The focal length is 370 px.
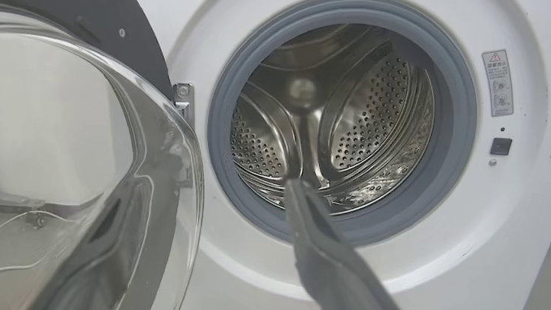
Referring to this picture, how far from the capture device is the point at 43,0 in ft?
0.786

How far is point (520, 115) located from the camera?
19.84 inches

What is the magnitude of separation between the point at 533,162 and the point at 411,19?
9.65 inches

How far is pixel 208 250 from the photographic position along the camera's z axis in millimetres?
545

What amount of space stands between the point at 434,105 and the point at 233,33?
0.285 meters

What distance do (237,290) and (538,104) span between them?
0.476 meters

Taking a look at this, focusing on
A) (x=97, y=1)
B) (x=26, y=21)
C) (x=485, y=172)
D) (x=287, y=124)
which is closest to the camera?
(x=26, y=21)

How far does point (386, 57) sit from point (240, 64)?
18.75 inches

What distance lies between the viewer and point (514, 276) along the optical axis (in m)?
0.564

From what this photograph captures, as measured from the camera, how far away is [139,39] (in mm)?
346

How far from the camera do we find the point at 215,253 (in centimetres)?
55.0

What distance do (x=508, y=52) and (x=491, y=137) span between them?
107mm

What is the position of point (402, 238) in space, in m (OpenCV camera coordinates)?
(0.183, 0.123, 0.559)

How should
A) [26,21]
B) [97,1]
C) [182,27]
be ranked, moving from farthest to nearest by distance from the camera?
[182,27]
[97,1]
[26,21]

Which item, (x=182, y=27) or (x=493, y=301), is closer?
(x=182, y=27)

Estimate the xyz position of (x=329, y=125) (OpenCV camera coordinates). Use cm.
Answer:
(12.4, -6.9, 90.4)

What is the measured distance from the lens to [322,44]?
83.8 cm

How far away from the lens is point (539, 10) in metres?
0.445

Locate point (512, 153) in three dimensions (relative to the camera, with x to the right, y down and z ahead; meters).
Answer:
(0.307, -0.002, 0.519)

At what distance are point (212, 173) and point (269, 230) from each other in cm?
12.7

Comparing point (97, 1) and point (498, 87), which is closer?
point (97, 1)

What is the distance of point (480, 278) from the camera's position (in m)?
0.563

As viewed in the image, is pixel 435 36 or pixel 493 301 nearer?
pixel 435 36
